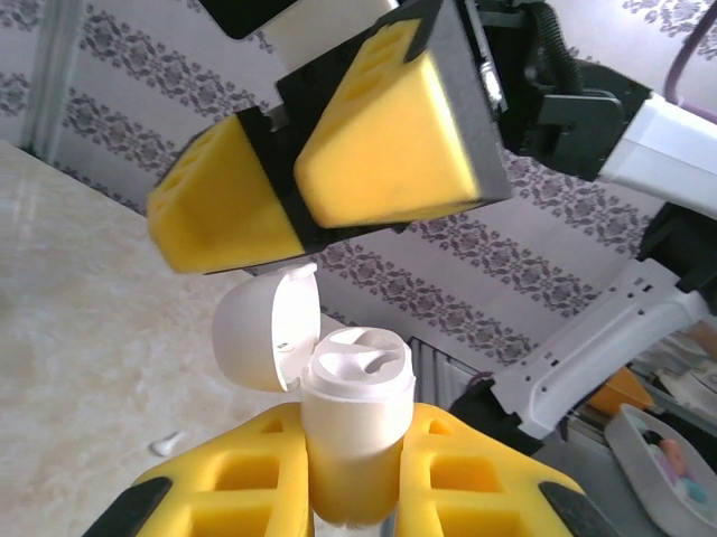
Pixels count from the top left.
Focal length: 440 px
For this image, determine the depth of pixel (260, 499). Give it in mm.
roughly 61 mm
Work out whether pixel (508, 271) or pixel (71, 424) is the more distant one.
pixel (508, 271)
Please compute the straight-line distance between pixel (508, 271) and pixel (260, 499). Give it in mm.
roughly 717 mm
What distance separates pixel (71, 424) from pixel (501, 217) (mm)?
roughly 612 mm
